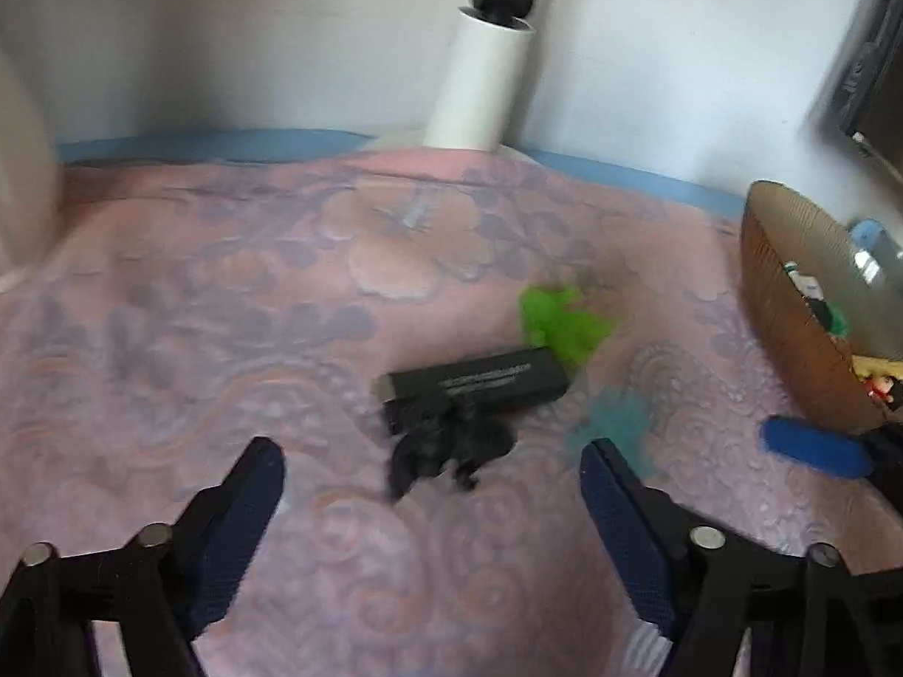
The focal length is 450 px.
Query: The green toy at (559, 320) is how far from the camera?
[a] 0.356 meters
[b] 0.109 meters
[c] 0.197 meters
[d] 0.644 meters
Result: c
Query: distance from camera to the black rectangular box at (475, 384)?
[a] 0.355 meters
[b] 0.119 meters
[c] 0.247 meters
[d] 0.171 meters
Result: d
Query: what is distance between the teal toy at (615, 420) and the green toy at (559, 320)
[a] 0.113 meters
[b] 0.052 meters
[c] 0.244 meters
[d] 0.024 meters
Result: b
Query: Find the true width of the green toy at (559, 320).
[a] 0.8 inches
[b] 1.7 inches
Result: b
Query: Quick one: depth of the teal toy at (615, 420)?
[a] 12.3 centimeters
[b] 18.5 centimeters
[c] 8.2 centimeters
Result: b
